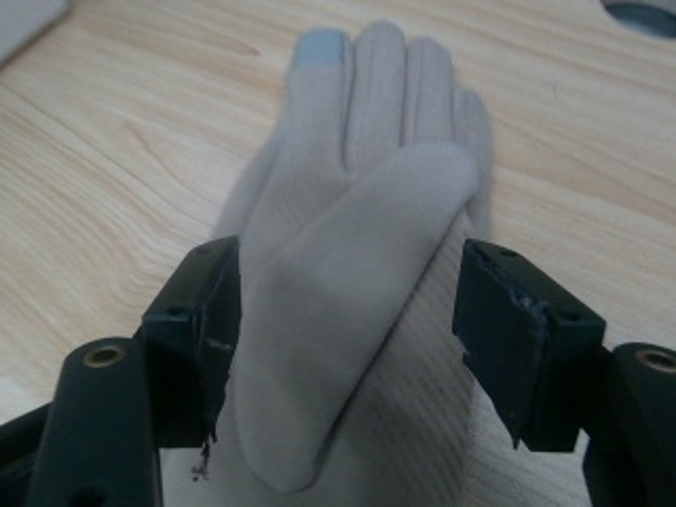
Query: Tell me the distance from the camera to the spot at pixel (138,286). Reply in plain English.
Result: Approximately 14.3 cm.
Query: What's the difference between how far the spot at pixel (603,77) is and how far the spot at pixel (387,332) is from the camera? Reply in plain English.
Result: Just about 7.1 cm.
Query: Quick one: the spot at pixel (451,429) or the spot at pixel (567,53), which is farther out from the camera? Reply in plain English.
Result: The spot at pixel (567,53) is more distant.
Query: How far does the camera sit from the spot at pixel (565,472)? Reply in plain English.
Result: Around 11.7 cm.
Query: i need the depth for the spot at pixel (180,292)
Reply in plain English.
Result: Looks like 7.4 cm.
Query: What is the Euclidean distance between the spot at pixel (180,292) and the spot at pixel (451,429)? Reply in plain English.
Result: That's roughly 6.4 cm.
